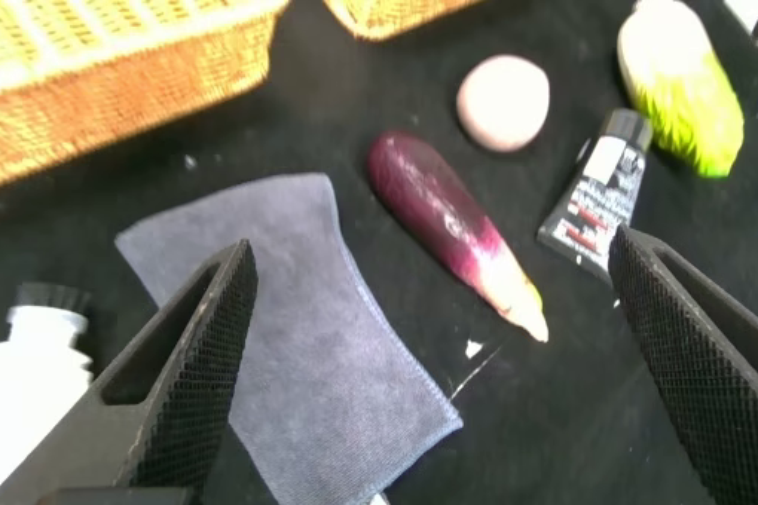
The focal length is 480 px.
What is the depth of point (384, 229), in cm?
31.0
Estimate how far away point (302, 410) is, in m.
0.228
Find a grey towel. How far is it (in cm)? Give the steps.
Pixel: (341, 409)
Endpoints: (212, 195), (391, 481)
Apparent size = √((391 − 212)² + (481 − 195)²) = 337 px
Physical size ≈ 16.7 cm
Depth = focal length × physical size ÷ apparent size = 480 × 16.7 ÷ 337 = 23.8 cm
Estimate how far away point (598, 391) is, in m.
0.332
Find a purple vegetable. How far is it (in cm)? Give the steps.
Pixel: (413, 180)
Endpoints: (376, 139), (547, 331)
Apparent size = √((547 − 376)² + (331 − 139)²) = 257 px
Physical size ≈ 17.0 cm
Depth = focal length × physical size ÷ apparent size = 480 × 17.0 ÷ 257 = 31.8 cm
